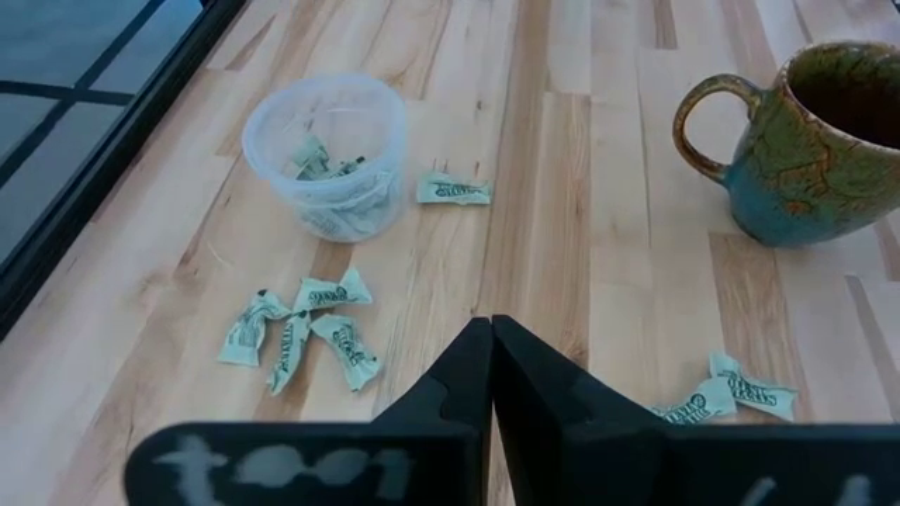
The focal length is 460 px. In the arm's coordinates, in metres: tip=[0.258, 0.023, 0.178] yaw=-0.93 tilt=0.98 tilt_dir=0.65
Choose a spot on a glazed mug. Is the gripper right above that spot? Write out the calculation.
Glazed mug: pixel (810, 176)
Going straight down, the gripper lands at: (478, 480)
Gap right in the image: about 0.194 m
Gap up in the image: about 0.141 m
Image right, in the arm's axes = (cos(yaw), sin(yaw)) = (cos(-0.93), sin(-0.93)) = (0.598, -0.802)
Image up, in the arm's axes = (-sin(yaw), cos(yaw)) = (0.802, 0.598)
Move = gap right * image right + gap up * image up = 0.194 * (0.598, -0.802) + 0.141 * (0.802, 0.598) = (0.229, -0.071) m
New position = tip + move = (0.258, 0.023) + (0.229, -0.071) = (0.487, -0.048) m
Length of the move = sqrt(0.229^2 + (-0.071)^2) = 0.240 m
Lined up (within 0.02 m)? 0.240 >= 0.02, so no
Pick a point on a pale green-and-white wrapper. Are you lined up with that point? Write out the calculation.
Pale green-and-white wrapper: pixel (767, 398)
Going straight down, the gripper lands at: (478, 480)
Gap right in the image: about 0.172 m
Gap up in the image: about 0.040 m
Image right, in the arm's axes = (cos(yaw), sin(yaw)) = (cos(-0.93), sin(-0.93)) = (0.598, -0.802)
Image up, in the arm's axes = (-sin(yaw), cos(yaw)) = (0.802, 0.598)
Move = gap right * image right + gap up * image up = 0.172 * (0.598, -0.802) + 0.040 * (0.802, 0.598) = (0.135, -0.114) m
New position = tip + move = (0.258, 0.023) + (0.135, -0.114) = (0.393, -0.091) m
Length of the move = sqrt(0.135^2 + (-0.114)^2) = 0.177 m
Lined up (within 0.02 m)? 0.177 >= 0.02, so no
